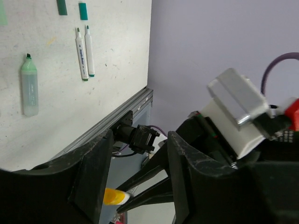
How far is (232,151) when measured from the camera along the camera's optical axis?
0.169 m

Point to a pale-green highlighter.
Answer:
(29,86)

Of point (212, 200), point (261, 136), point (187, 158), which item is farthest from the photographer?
point (261, 136)

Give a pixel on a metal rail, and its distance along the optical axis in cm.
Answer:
[112, 118], 59.3 cm

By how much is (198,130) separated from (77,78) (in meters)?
0.320

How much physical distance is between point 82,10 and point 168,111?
0.583 m

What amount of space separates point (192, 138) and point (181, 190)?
9.0 centimetres

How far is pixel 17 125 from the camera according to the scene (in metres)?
0.307

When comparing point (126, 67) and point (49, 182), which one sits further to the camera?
point (126, 67)

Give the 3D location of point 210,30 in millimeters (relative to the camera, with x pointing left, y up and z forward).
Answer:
(-219, 285, 624)

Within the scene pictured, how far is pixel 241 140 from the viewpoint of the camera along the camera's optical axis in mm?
160

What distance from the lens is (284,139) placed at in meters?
0.184

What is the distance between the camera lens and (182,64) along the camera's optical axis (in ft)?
2.367

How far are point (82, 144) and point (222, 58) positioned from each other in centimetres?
54.7

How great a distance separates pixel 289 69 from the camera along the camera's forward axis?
0.583m

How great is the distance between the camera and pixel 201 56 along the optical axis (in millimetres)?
677

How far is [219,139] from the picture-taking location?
0.575 feet

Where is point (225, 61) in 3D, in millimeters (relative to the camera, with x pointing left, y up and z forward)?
(-282, 188, 653)

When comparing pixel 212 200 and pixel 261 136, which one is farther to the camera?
pixel 261 136
